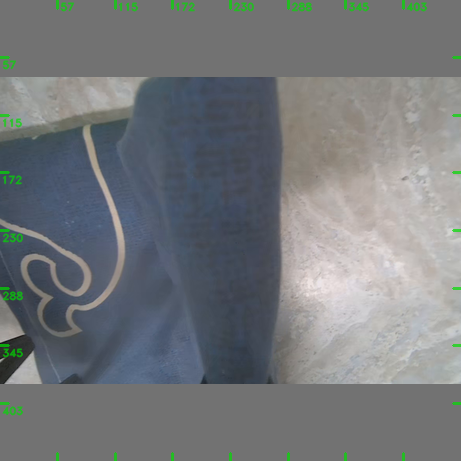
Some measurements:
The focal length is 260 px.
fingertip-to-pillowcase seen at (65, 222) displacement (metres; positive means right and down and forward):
(-0.12, -0.01, +0.10)
